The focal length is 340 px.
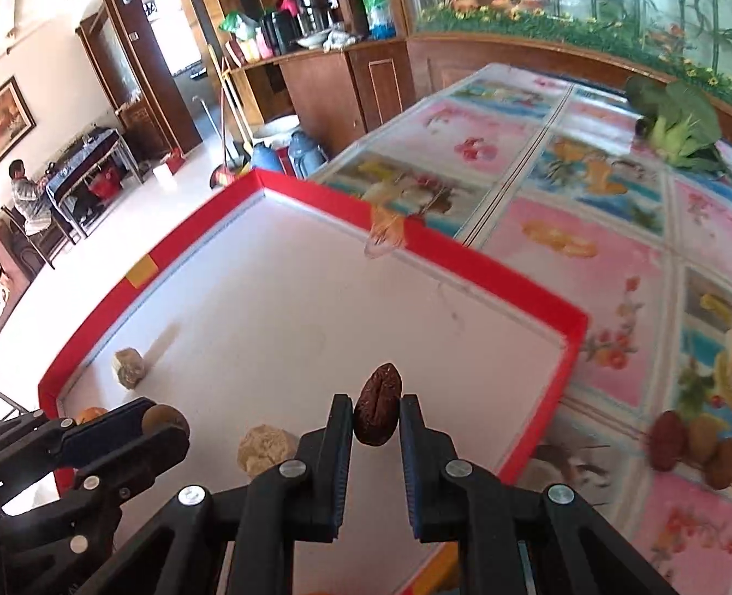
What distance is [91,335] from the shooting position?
19.2 cm

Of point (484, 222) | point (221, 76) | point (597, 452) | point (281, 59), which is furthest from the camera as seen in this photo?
point (221, 76)

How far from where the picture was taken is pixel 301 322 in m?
0.18

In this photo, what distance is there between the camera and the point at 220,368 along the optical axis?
0.17 meters

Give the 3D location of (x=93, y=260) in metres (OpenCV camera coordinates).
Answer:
(-2.180, -0.337, 2.027)

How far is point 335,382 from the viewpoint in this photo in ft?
0.51

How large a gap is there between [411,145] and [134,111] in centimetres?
411.8

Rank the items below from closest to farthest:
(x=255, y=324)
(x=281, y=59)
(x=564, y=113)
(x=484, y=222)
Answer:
(x=255, y=324) < (x=484, y=222) < (x=564, y=113) < (x=281, y=59)

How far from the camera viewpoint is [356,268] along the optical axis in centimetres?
19.9

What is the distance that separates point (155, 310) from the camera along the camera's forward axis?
0.693 ft

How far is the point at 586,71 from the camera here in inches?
29.12

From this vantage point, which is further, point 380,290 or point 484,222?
point 484,222

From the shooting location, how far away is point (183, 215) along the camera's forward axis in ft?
6.43

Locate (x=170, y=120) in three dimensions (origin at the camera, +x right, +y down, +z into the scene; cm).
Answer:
(-196.4, -180.2, 262.4)

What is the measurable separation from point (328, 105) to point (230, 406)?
151.4 cm

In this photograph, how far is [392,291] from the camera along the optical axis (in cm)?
18.5

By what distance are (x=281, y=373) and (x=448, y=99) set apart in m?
0.38

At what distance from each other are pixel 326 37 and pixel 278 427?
1477 millimetres

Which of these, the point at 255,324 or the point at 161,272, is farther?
the point at 161,272

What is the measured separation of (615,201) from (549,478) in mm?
221

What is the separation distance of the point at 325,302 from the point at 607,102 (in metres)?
0.51

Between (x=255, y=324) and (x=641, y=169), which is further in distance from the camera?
(x=641, y=169)

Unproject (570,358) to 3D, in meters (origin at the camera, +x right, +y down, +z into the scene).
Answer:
(0.086, 0.025, 0.122)
